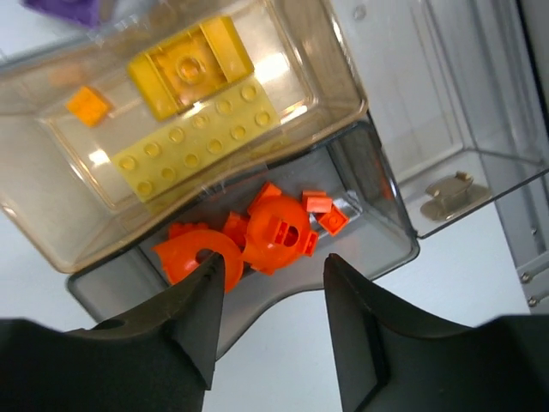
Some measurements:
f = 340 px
depth from camera for the spot at <118, 306>
Answer in inches. Answer in JSON.
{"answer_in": 6.9}
How much is the distance from the spot at <492, 76> to the spot at <198, 342> (inches)? Answer in JSON.
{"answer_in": 9.5}
Tell me how far into the scene the spot at <155, 167> sits, measured from the camera. Answer in inches. Answer in JSON.
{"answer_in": 7.6}
I want to know how far the spot at <338, 218> is from the camera. Answer in inches. Answer in JSON.
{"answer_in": 8.7}
In terms of depth, which comes first from the camera: the spot at <198, 342> or the spot at <492, 76>? Answer in JSON.
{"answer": "spot at <198, 342>"}
